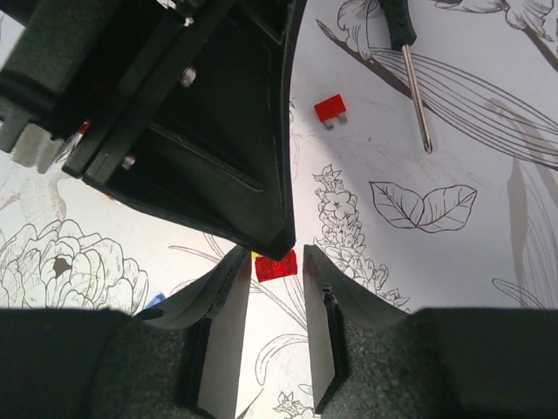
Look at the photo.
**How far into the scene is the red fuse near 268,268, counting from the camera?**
150 mm

